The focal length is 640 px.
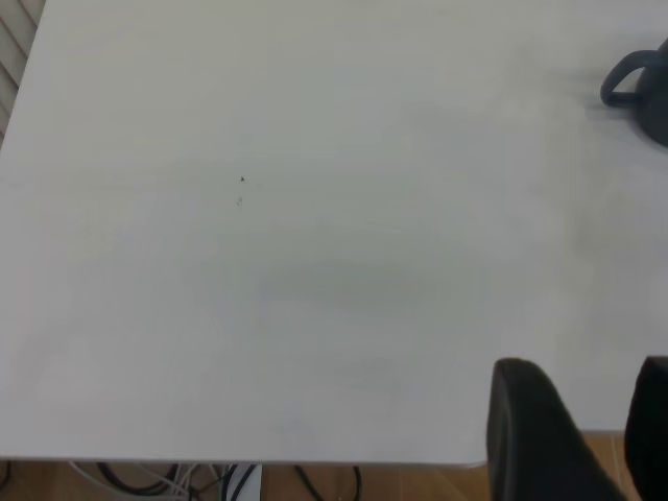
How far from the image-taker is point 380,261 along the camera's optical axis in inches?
20.36

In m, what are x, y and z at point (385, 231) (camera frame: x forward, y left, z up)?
(0.530, -0.037, 0.022)

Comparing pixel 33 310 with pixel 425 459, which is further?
pixel 33 310

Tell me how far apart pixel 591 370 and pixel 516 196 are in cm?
15.5

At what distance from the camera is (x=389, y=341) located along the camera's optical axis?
19.13 inches

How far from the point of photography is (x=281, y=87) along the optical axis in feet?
1.98

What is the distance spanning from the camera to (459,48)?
0.62 m

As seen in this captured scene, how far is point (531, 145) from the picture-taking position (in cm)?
56.5

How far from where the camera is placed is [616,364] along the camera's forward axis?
47.3 centimetres

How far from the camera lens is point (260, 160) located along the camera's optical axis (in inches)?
22.28

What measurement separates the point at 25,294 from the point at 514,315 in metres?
0.38

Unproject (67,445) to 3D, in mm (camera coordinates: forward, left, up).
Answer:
(458, 194, -133)

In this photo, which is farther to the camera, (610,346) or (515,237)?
(515,237)

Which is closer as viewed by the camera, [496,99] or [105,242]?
[105,242]

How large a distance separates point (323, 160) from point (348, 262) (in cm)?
10.4

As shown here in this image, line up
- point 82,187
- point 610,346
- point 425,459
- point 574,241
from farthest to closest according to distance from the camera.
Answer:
1. point 82,187
2. point 574,241
3. point 610,346
4. point 425,459

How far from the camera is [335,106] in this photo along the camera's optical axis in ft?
1.94

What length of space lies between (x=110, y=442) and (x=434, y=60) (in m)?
0.44

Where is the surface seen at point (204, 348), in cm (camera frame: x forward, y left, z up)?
(48.8, 10.4, -6.9)

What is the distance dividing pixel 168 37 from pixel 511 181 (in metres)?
0.36

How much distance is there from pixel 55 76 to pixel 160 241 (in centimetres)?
21.9

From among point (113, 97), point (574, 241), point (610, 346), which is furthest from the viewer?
point (113, 97)

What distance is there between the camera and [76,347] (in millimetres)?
491
